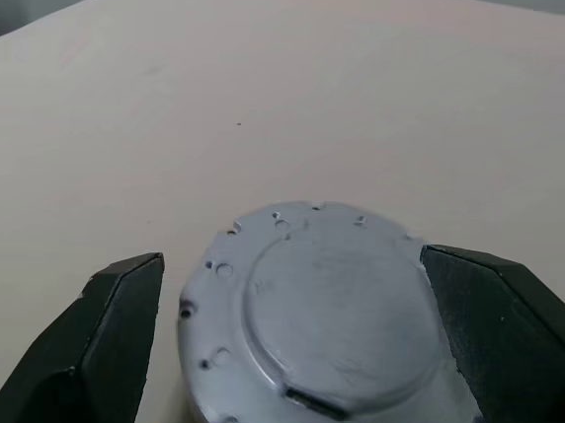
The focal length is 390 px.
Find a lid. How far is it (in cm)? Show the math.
Position in the image: (338, 319)
Edge pixels: (177, 326), (443, 326)
Size in the image = 443 - 177 = 266 px
Real size ≈ 6.5 cm
Depth = focal length × real size / size in the image = 390 × 6.5 / 266 = 9.5 cm
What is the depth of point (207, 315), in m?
0.094
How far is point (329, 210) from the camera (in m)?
0.118
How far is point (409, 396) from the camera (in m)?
0.083
